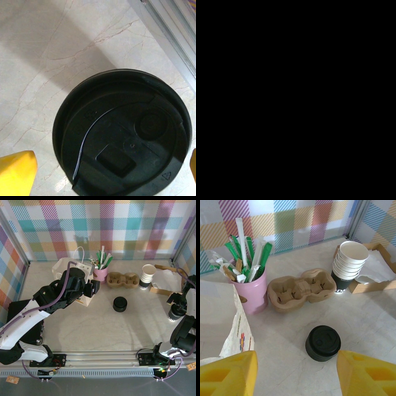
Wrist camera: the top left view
Input: What is the current distance between the fingertips and the round lid at (122, 134)? Answer in centimeters. Reply in plain English.
Output: 1.6 centimeters away.
